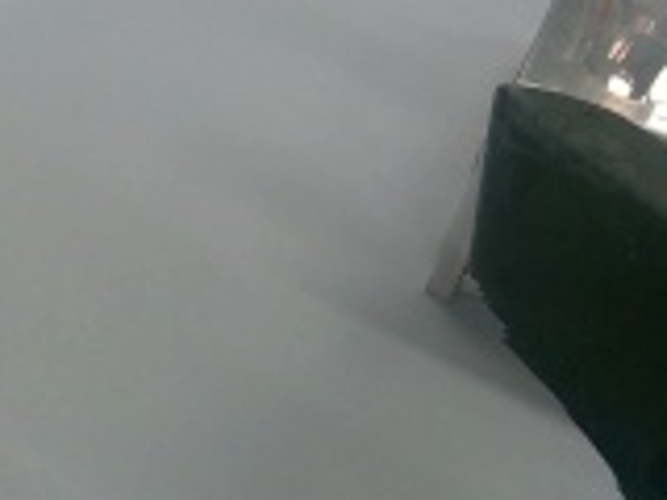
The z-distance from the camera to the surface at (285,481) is 199 millimeters.
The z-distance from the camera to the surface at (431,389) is 218 millimeters.
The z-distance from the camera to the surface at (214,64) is 265 millimeters.
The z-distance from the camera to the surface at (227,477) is 197 millimeters.
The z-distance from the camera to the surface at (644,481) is 86 millimeters.
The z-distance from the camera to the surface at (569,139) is 92 millimeters.
